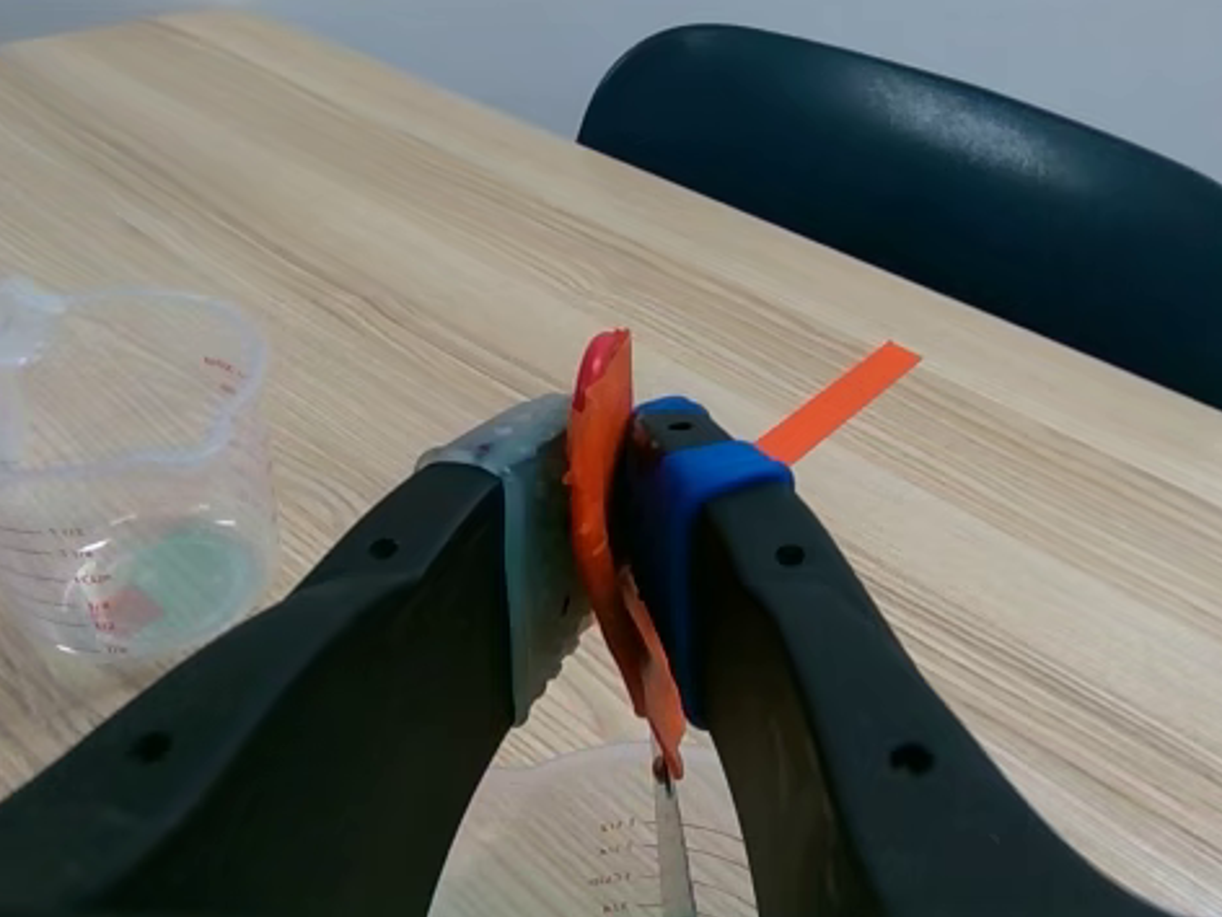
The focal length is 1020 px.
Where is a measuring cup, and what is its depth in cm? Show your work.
Pixel: (89, 433)
Opposite edges: (81, 294), (81, 654)
Size in pixels = 654 - 294 = 360 px
Real size ~ 11.0 cm
Distance = focal length * real size / size in pixels = 1020 * 11.0 / 360 = 31.2 cm
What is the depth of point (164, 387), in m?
0.335
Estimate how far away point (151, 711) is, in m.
0.066
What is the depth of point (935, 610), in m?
0.361
